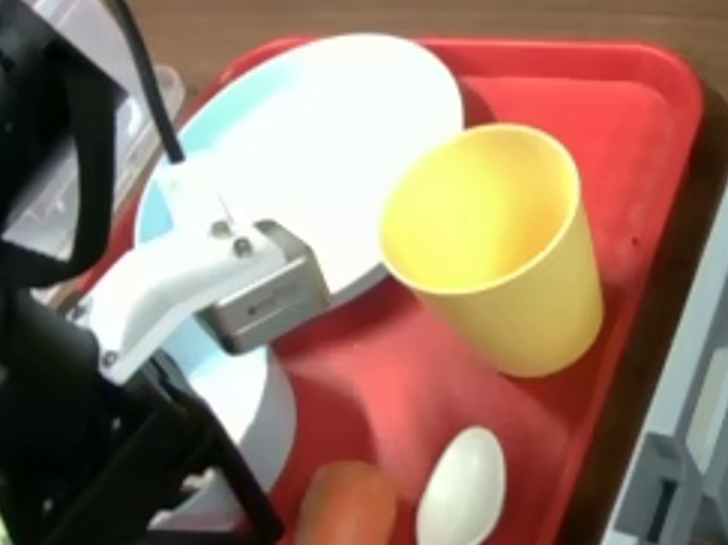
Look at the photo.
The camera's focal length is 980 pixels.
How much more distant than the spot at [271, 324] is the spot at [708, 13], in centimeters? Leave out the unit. 12.5
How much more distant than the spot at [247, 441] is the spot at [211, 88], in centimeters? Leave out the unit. 20.3
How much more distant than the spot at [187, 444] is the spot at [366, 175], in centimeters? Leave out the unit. 18.2
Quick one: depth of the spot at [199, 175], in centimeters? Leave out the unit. 56.1
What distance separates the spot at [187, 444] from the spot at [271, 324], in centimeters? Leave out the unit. 5.0
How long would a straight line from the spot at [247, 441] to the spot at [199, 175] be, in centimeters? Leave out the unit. 20.0
